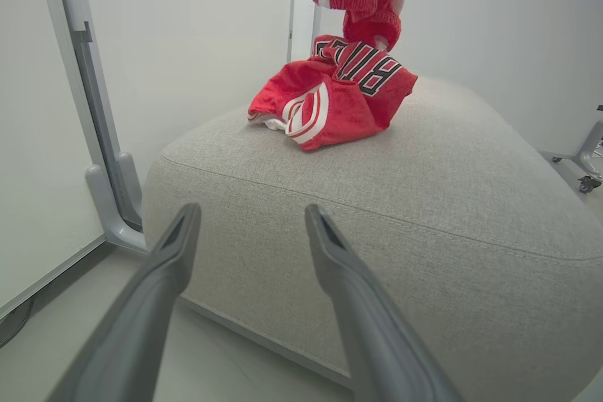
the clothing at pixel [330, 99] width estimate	0.160 meters
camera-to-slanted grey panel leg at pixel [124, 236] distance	0.640 meters
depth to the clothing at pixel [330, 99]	0.326 meters
